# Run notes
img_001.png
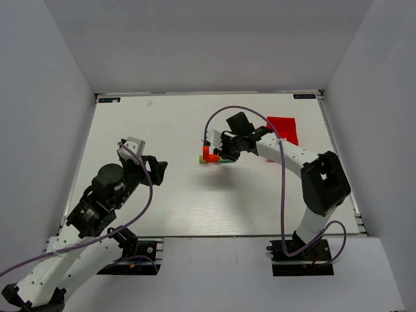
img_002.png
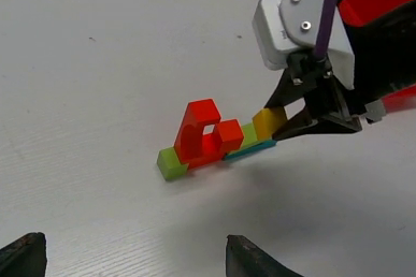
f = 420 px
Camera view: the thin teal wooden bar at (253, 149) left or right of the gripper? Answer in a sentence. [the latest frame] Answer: To line up with the thin teal wooden bar at (253, 149), the gripper must shift right.
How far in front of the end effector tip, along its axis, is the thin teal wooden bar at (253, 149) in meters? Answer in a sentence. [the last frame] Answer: The gripper's remaining advance to be level with the thin teal wooden bar at (253, 149) is 0.277m.
